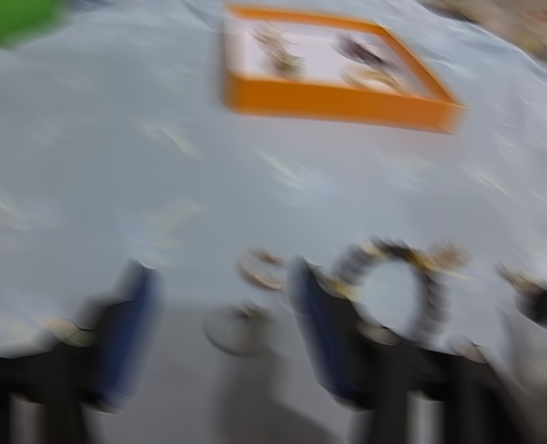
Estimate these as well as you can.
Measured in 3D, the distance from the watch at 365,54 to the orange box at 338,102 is 0.155 m.
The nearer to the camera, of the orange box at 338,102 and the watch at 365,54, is the orange box.
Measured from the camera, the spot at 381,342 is 0.079 m away.
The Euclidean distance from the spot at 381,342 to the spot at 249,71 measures 0.284 m.
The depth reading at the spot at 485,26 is 0.497 m.
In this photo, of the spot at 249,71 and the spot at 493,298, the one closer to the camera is the spot at 493,298.
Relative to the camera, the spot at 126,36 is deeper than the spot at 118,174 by 0.130 m.
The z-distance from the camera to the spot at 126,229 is 0.162 m.
